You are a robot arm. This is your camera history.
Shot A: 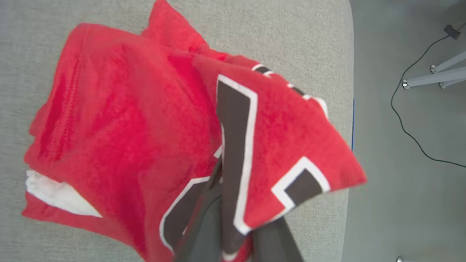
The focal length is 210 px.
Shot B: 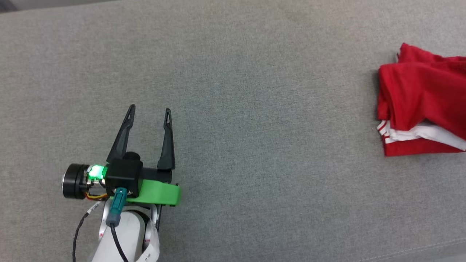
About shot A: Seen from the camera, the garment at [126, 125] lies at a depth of 16.4 cm.
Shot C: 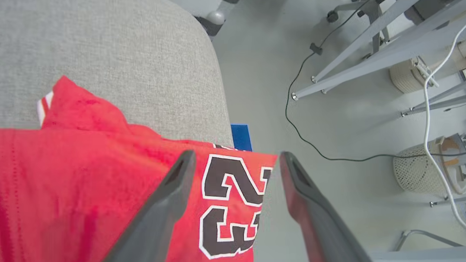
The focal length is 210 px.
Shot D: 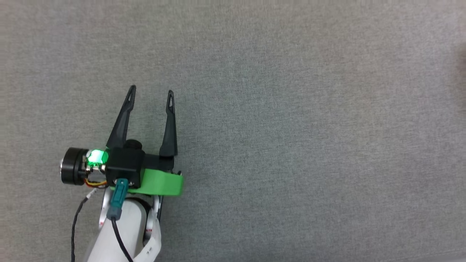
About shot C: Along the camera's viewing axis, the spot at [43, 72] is 17.1 cm out.
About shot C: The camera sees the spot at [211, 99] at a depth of 28.4 cm.
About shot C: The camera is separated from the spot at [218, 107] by 28.8 cm.
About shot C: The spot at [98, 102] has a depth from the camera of 18.6 cm.
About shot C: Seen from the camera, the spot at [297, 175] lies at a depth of 8.9 cm.
